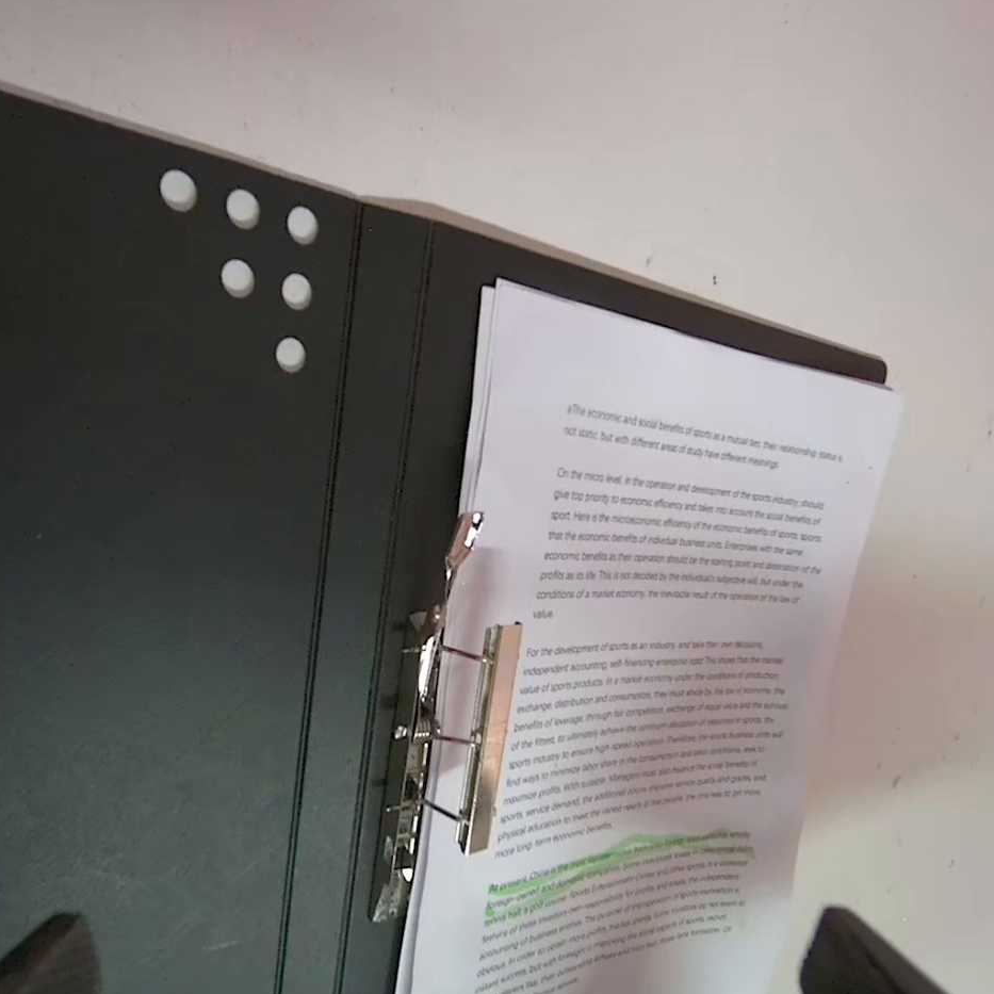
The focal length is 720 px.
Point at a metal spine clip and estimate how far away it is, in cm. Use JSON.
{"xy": [421, 732], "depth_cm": 23.0}
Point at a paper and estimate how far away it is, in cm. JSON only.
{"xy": [669, 483], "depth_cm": 26.6}
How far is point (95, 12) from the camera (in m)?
0.151
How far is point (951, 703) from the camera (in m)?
0.425
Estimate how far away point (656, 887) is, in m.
0.316
